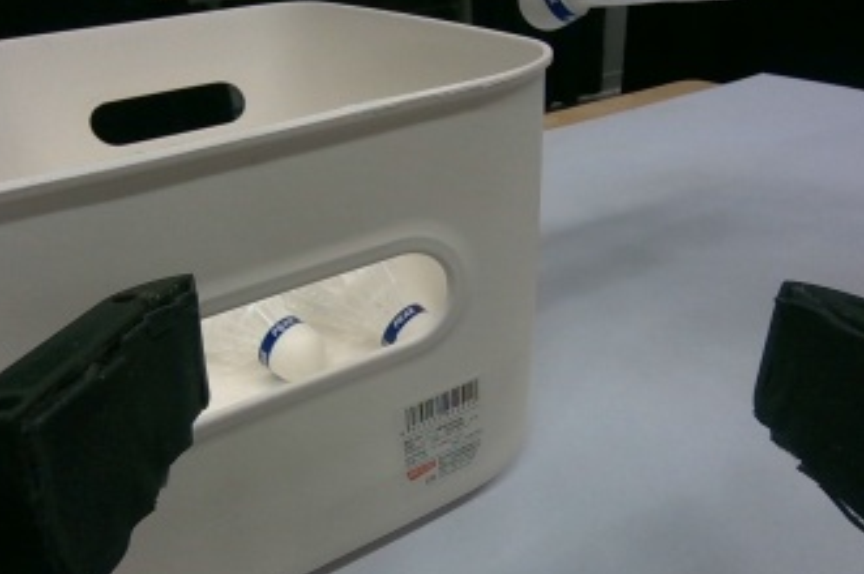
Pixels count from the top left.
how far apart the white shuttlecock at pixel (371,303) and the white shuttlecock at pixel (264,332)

about 5.8 cm

